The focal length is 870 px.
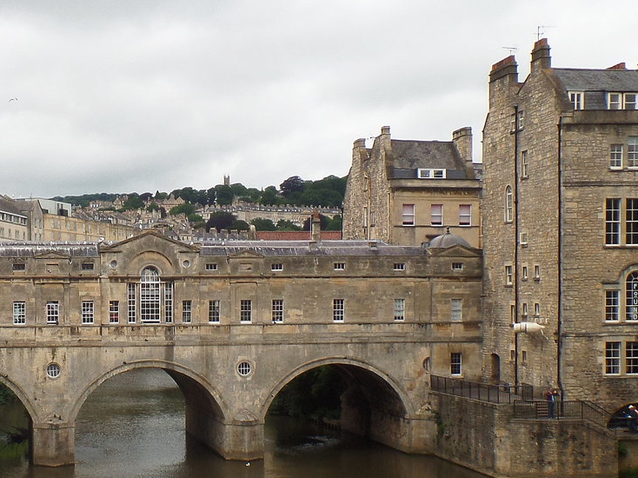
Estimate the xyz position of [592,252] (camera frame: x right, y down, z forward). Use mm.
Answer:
(10858, 557, 35053)

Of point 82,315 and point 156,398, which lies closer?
point 82,315

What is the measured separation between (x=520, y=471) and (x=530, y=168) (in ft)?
41.8

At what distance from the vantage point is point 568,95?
3667cm

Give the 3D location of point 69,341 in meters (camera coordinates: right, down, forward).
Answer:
(-10.25, 4.20, 35.43)

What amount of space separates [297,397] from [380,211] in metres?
12.2

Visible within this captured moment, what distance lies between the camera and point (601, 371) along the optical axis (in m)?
35.0

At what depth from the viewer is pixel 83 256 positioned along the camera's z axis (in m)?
36.3

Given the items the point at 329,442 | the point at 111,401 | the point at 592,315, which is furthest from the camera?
the point at 111,401

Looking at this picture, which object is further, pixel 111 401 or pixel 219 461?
pixel 111 401

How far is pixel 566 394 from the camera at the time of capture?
34.8 metres

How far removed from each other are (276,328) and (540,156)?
1317 centimetres

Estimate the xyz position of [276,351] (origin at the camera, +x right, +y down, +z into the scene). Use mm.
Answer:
(-1824, 4865, 37417)

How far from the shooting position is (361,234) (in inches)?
2281

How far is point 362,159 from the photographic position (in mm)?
57644

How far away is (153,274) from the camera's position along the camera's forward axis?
36.7 meters

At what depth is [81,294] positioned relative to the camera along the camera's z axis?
35.8m

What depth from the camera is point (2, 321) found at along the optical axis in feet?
115

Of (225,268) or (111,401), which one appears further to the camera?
(111,401)

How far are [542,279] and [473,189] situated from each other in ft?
55.9

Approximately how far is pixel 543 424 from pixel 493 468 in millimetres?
2524

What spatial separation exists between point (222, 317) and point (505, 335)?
489 inches

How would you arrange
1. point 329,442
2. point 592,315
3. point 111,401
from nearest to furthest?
point 592,315, point 329,442, point 111,401
